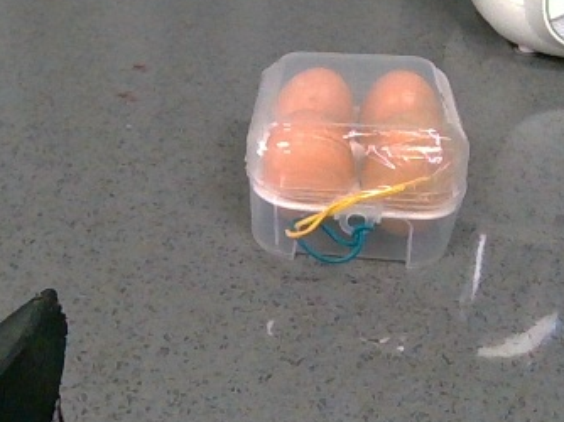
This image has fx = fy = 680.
Query: How far are the tips of the gripper jaws from the box at [358, 164]?
Result: 19.3 centimetres
